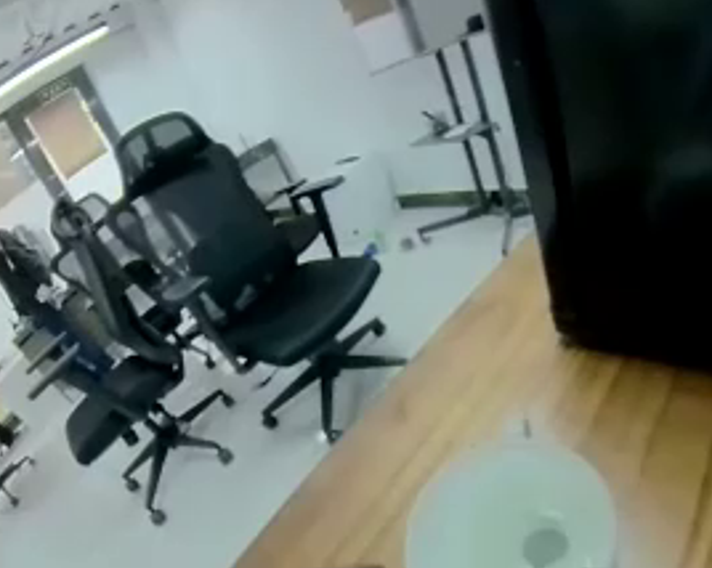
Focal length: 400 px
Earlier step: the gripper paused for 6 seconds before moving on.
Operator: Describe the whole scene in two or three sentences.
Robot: The view is tilted and shows a room with white walls and a pale floor. Several black office chairs on wheels stand on the left. In the foreground on the right, a pale round object and a large black object are on a brown surface with a wood grain.
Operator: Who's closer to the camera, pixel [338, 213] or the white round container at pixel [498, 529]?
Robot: white round container at pixel [498, 529]
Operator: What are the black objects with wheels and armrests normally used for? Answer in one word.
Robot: Sitting
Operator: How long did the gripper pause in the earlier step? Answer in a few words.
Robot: 6 seconds
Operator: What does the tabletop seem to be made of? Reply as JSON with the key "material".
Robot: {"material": "wood"}
